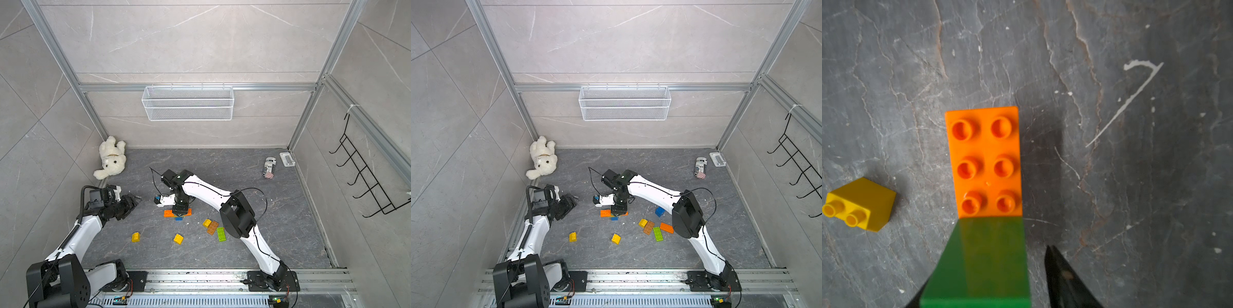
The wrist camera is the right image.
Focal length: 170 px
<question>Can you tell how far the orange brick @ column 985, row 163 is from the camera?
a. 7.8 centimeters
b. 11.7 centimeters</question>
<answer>a. 7.8 centimeters</answer>
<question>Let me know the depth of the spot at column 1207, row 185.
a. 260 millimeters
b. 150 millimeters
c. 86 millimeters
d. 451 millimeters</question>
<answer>b. 150 millimeters</answer>
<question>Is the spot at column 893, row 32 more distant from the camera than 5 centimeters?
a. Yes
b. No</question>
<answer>a. Yes</answer>
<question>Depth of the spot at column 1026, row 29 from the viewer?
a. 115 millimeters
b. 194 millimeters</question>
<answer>a. 115 millimeters</answer>
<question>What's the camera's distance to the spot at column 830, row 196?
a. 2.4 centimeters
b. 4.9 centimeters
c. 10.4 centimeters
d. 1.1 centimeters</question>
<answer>c. 10.4 centimeters</answer>
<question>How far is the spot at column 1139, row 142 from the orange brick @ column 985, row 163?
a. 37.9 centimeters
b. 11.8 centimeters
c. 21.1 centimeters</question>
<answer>b. 11.8 centimeters</answer>
